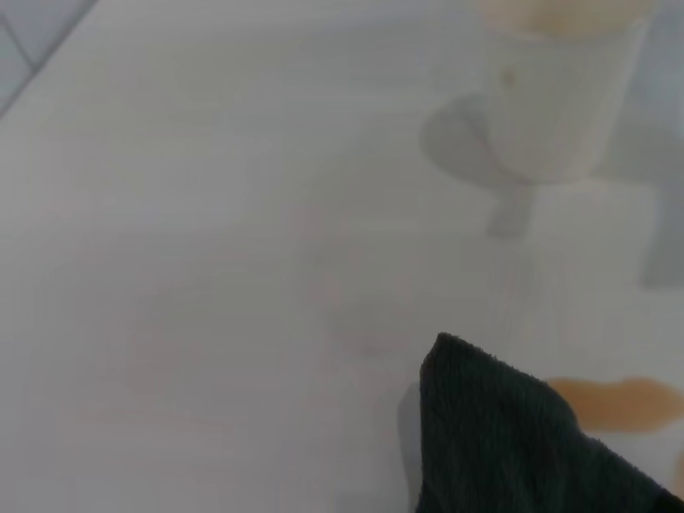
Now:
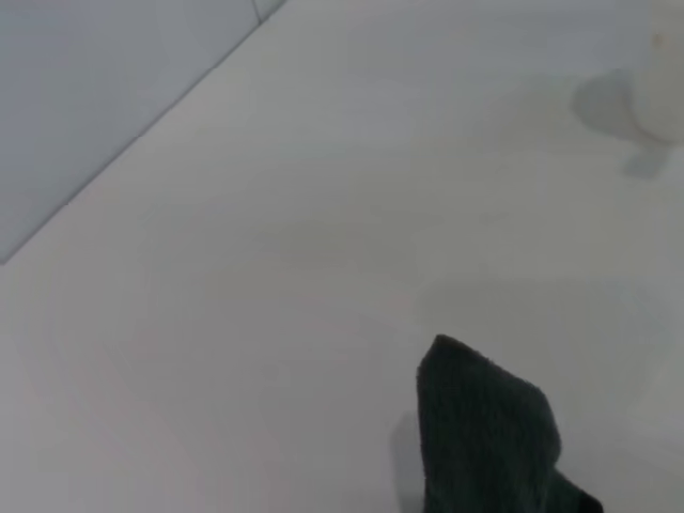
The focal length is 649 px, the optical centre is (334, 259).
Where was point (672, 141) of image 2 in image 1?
[540, 181]
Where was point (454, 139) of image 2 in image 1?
[296, 207]
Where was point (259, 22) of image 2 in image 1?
[33, 71]
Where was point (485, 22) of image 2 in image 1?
[309, 47]
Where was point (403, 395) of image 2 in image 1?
out of view
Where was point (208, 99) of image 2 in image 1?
out of view
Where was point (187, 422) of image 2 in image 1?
out of view
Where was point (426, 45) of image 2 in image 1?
[245, 82]
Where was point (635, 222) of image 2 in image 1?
[520, 296]
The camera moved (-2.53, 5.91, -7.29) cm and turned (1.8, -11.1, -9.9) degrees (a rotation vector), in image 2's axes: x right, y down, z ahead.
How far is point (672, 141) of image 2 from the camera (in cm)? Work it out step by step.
Same point in image 1: (540, 181)
Lens distortion: small
With the camera's turn undone = (540, 181) rotated by (-1.8, 11.1, 9.9) degrees = (698, 247)
Disparity in y = 247 − 141 = 106 px
Pixels from centre = 247 − 259 = -12 px
Depth = (focal length × move down − pixels from centre × move ahead) / disparity = (649 × 5.91 − (-12) × (-7.29)) / 106 = (3835.59 − 87.48) / 106 = 3748.11 / 106 = 35.4 cm
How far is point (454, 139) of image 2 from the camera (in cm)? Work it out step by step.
Same point in image 1: (296, 207)
Lens distortion: small
With the camera's turn undone = (296, 207) rotated by (-1.8, 11.1, 9.9) degrees = (429, 232)
Disparity in y = 232 − 139 = 93 px
Pixels from centre = 232 − 259 = -27 px
Depth = (focal length × move down − pixels from centre × move ahead) / disparity = (649 × 5.91 − (-27) × (-7.29)) / 93 = (3835.59 − 196.83) / 93 = 3638.76 / 93 = 39.1 cm
